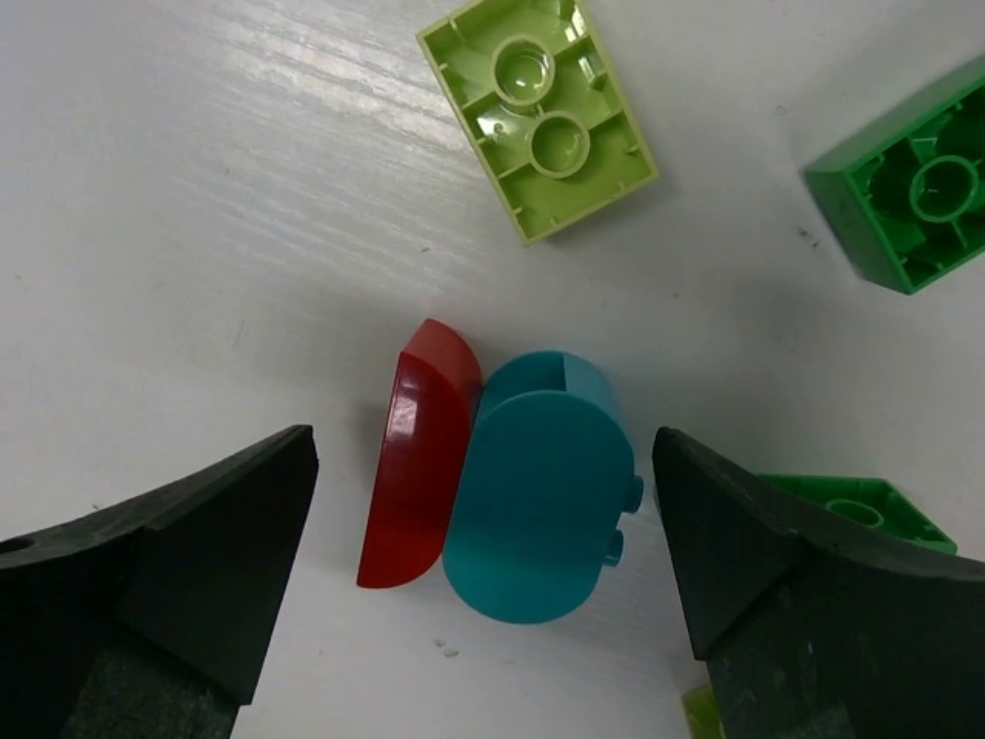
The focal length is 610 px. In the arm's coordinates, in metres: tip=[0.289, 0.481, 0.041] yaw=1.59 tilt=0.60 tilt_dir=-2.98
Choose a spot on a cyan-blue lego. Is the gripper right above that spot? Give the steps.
Cyan-blue lego: pixel (548, 484)
Where the gripper would land: (482, 442)
Offset right in the image ~ 0.016 m
Offset up in the image ~ -0.003 m
Image right, in the arm's axes = (cos(yaw), sin(yaw)) = (cos(1.59), sin(1.59)) = (-0.019, 1.000)
Image up, in the arm's axes = (-sin(yaw), cos(yaw)) = (-1.000, -0.019)
Move = offset right * image right + offset up * image up = 0.016 * (-0.019, 1.000) + (-0.003) * (-1.000, -0.019) = (0.003, 0.016) m
Goal = tip + move = (0.289, 0.481) + (0.003, 0.016) = (0.292, 0.497) m
Length of the move = sqrt(0.003**2 + 0.016**2) = 0.016 m
Lined up (within 0.02 m)? 0.016 < 0.02, so yes
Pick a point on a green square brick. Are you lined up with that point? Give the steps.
Green square brick: pixel (873, 504)
Where the gripper would land: (482, 442)
Offset right in the image ~ 0.102 m
Offset up in the image ~ -0.019 m
Image right, in the arm's axes = (cos(yaw), sin(yaw)) = (cos(1.59), sin(1.59)) = (-0.019, 1.000)
Image up, in the arm's axes = (-sin(yaw), cos(yaw)) = (-1.000, -0.019)
Move = offset right * image right + offset up * image up = 0.102 * (-0.019, 1.000) + (-0.019) * (-1.000, -0.019) = (0.017, 0.102) m
Goal = tip + move = (0.289, 0.481) + (0.017, 0.102) = (0.306, 0.583) m
Length of the move = sqrt(0.017**2 + 0.102**2) = 0.103 m
Lined up (within 0.02 m)? 0.103 >= 0.02, so no
